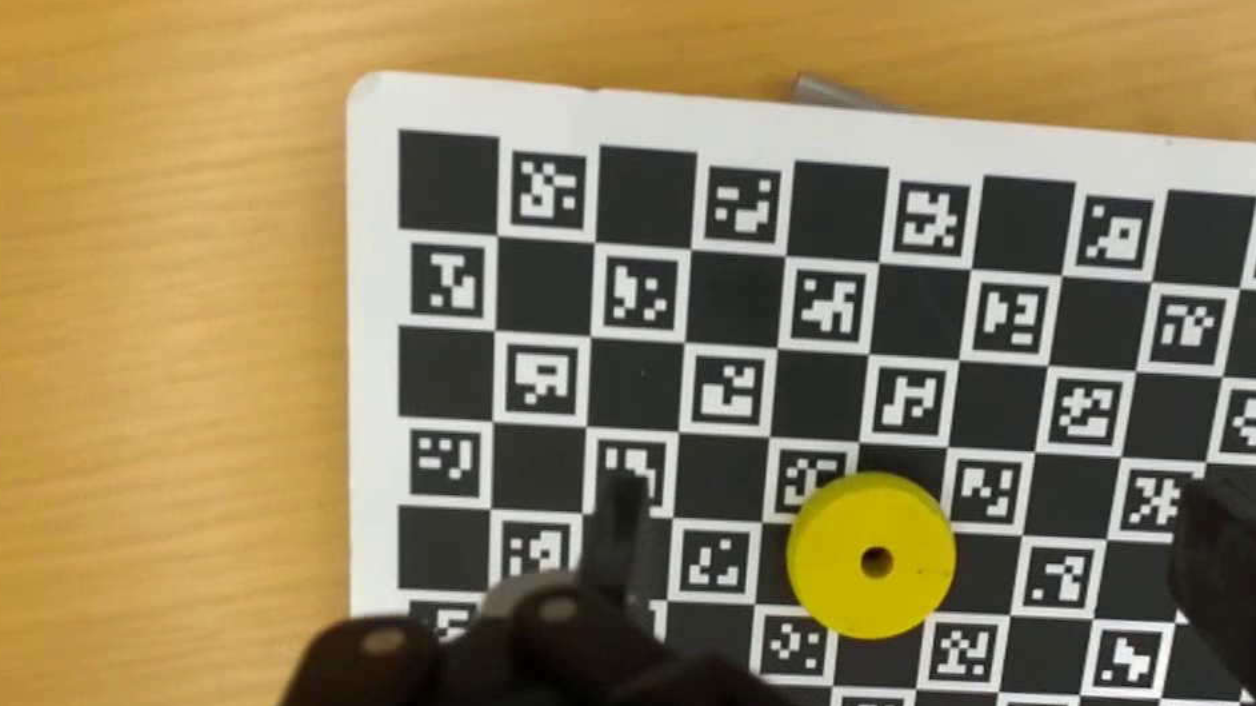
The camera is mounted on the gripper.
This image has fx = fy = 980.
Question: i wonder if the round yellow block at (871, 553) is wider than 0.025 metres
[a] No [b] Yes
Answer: [b]

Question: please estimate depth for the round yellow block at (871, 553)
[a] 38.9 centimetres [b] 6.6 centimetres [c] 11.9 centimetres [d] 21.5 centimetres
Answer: [d]

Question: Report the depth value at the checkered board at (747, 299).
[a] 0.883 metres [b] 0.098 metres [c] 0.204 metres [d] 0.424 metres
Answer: [c]

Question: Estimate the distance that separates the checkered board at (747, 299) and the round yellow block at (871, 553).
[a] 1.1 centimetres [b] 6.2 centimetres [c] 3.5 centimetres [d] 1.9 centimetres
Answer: [b]

